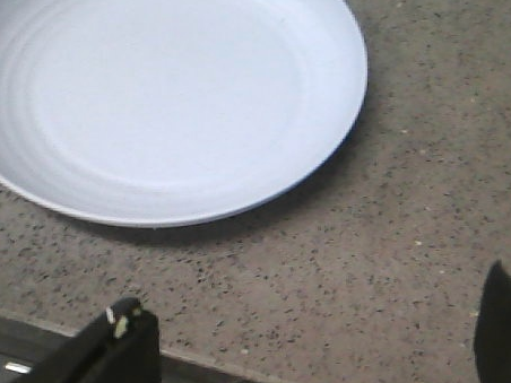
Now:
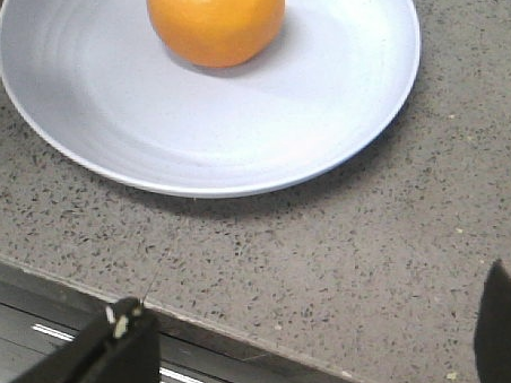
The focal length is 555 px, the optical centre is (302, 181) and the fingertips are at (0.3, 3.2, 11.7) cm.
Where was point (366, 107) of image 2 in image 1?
[320, 127]
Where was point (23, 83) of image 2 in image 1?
out of view
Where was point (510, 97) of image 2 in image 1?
[459, 109]
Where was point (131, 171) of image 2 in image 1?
[87, 205]
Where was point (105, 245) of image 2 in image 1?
[66, 281]
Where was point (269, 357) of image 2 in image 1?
[238, 382]
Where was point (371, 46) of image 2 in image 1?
[321, 68]
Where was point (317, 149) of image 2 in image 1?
[273, 172]
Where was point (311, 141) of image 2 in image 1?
[268, 164]
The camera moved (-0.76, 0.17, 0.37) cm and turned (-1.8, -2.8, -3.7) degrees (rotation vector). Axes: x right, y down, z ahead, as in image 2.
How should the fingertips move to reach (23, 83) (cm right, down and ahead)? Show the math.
Match in image 1: out of view, so can't triangulate
Depth ~ 28.4 cm
Right of the camera ~ -14.1 cm
Down from the camera ~ -5.0 cm
Offset = (right, down, depth) - fingertips = (-14.1, -5.0, 28.4) - (0.3, 3.2, 11.7) = (-14.4, -8.2, 16.7) cm
Would closing now pinch that exact spot? no
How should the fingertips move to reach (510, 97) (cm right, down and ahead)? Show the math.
Match in image 1: (459, 109)
Lens distortion: small, but there's too little parallax to triangulate reliably
Depth ~ 33.5 cm
Right of the camera ~ 12.4 cm
Down from the camera ~ -5.0 cm
Offset = (right, down, depth) - fingertips = (12.4, -5.0, 33.5) - (0.3, 3.2, 11.7) = (12.1, -8.2, 21.8) cm
Would closing now pinch that exact spot? no
